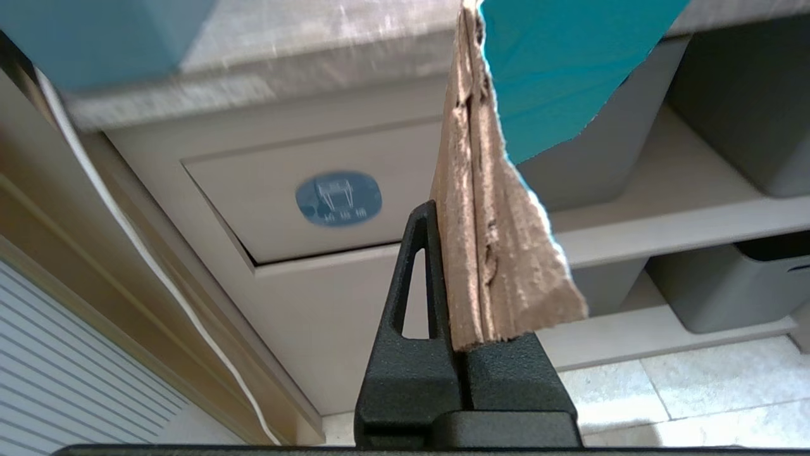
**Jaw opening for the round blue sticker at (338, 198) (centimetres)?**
9.9

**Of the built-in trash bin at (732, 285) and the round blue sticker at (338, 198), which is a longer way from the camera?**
built-in trash bin

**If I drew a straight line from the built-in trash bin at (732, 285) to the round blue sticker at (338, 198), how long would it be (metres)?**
0.812

